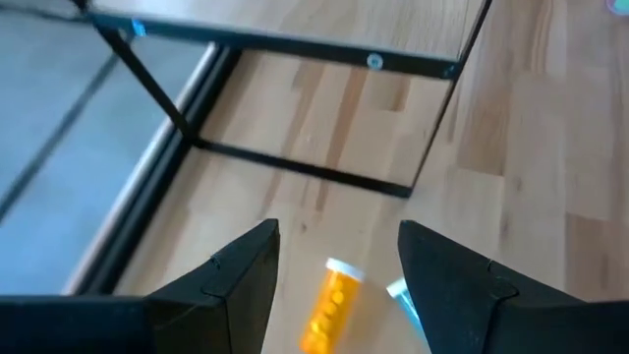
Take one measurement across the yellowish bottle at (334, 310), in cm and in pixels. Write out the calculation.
True size ≈ 2.3 cm
Edges: (317, 304), (348, 315)
Apparent size = √((348 - 317)² + (315 - 304)²) = 33 px
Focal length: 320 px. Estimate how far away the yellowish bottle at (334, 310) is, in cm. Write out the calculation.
Distance = focal length × true size / apparent size = 320 × 2.3 / 33 = 22.3 cm
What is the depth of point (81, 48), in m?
1.587
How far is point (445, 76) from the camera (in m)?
0.131
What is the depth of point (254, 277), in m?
0.073
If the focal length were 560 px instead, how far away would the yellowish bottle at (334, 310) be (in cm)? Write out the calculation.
Distance = focal length × true size / apparent size = 560 × 2.3 / 33 = 39.0 cm
